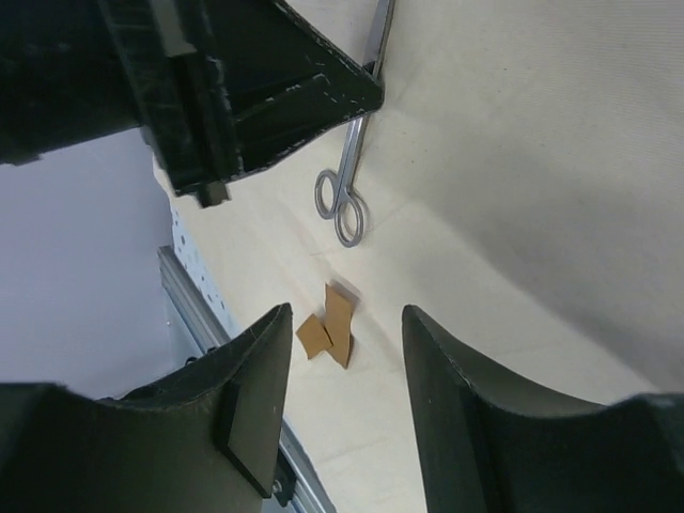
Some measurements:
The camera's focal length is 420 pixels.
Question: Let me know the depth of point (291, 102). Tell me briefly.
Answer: The camera sees point (291, 102) at a depth of 0.157 metres.

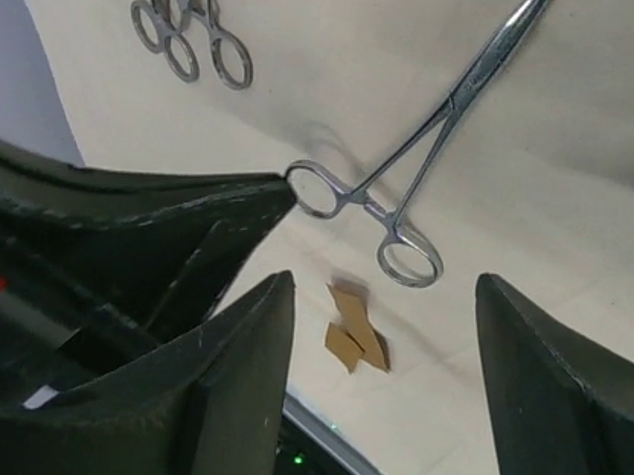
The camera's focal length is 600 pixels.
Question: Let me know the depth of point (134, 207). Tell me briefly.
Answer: The camera sees point (134, 207) at a depth of 0.205 metres.

